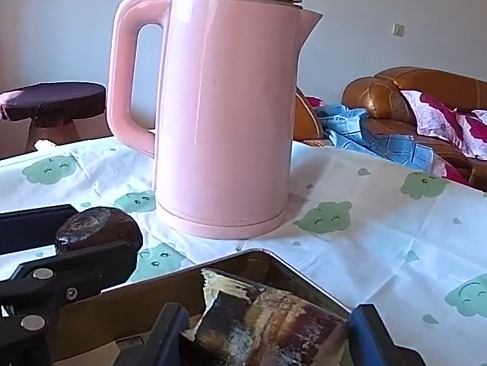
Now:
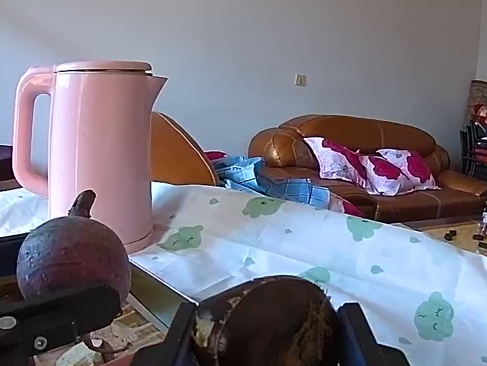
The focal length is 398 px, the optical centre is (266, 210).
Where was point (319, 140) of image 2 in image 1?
[416, 95]
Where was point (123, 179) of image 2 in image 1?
[260, 135]
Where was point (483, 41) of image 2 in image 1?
out of view
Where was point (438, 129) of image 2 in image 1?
out of view
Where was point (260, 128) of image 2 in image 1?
[355, 77]
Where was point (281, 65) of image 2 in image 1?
[378, 12]
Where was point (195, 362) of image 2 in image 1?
on the gripper
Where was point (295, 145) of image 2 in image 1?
[391, 97]
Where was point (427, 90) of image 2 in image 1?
out of view
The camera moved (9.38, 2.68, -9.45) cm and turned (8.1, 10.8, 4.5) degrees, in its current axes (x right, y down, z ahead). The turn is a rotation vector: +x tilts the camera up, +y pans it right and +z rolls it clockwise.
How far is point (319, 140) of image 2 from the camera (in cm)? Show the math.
In image 1: (416, 95)
Lens distortion: too large to triangulate
Depth by eye ≈ 266.3 cm
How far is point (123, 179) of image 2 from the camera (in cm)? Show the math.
In image 1: (260, 135)
Lens distortion: too large to triangulate
Depth by eye ≈ 44.0 cm
